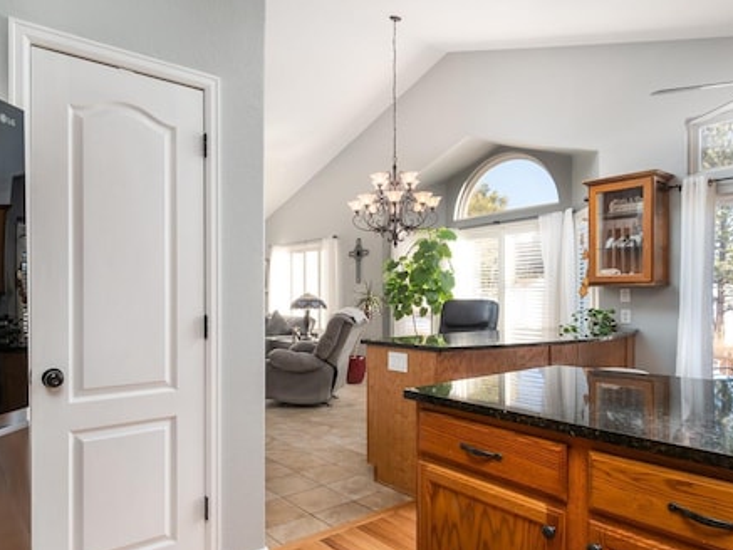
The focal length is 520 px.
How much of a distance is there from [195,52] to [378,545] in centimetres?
231

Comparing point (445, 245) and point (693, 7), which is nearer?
point (693, 7)

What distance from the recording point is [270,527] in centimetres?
258

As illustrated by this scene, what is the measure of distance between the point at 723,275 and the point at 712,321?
38 cm

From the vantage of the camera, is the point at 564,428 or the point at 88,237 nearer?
the point at 564,428

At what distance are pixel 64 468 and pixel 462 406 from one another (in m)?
1.34

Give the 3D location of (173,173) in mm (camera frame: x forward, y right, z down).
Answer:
(1975, -739, -385)

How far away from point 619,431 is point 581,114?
4.38m

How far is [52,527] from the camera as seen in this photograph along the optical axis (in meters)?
1.65

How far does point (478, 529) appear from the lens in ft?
4.60

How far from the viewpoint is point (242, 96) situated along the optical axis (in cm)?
221

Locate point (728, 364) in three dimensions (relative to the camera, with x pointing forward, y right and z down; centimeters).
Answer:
(415, 280, 71)

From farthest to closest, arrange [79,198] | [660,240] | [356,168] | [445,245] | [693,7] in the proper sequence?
1. [356,168]
2. [445,245]
3. [660,240]
4. [693,7]
5. [79,198]

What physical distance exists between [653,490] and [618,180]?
149 inches

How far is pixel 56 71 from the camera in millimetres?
1734

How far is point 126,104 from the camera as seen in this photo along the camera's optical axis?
1.88 meters

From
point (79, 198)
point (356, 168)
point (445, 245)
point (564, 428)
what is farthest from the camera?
point (356, 168)

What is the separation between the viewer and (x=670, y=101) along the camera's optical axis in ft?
14.4

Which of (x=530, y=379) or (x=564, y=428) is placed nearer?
(x=564, y=428)

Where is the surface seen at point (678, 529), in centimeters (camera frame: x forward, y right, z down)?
(105, 63, 51)

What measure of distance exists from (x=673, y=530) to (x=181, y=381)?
5.30 ft

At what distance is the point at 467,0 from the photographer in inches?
162

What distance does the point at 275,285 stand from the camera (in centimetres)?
952
